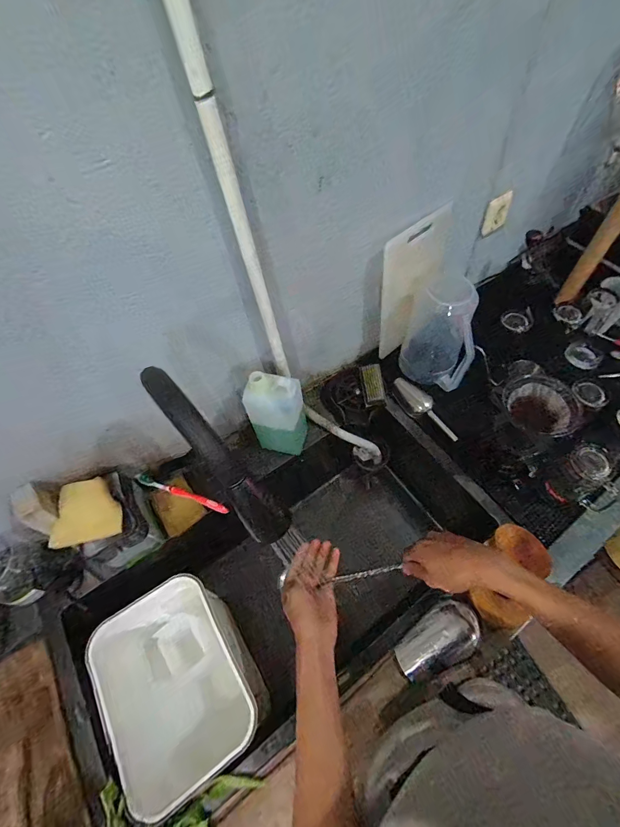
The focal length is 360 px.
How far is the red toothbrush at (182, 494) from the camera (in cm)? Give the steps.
Edges: (135, 477), (229, 512)
Real span parallel to the image plane ≈ 18.7 cm
Span in pixels = √((229 − 135)² + (512 − 477)²) = 100 px
Distance = focal length × real span ÷ span in pixels = 360 × 18.7 ÷ 100 = 67.3 cm
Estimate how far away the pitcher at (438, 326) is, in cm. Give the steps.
Edges: (461, 275), (427, 386)
Real span parallel to the image plane ≈ 24.4 cm
Span in pixels = √((461 − 427)² + (386 − 275)²) = 116 px
Distance = focal length × real span ÷ span in pixels = 360 × 24.4 ÷ 116 = 75.7 cm
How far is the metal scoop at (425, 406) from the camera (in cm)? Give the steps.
Edges: (394, 380), (458, 440)
Real span parallel to the image plane ≈ 18.9 cm
Span in pixels = √((458 − 394)² + (440 − 380)²) = 88 px
Distance = focal length × real span ÷ span in pixels = 360 × 18.9 ÷ 88 = 77.3 cm
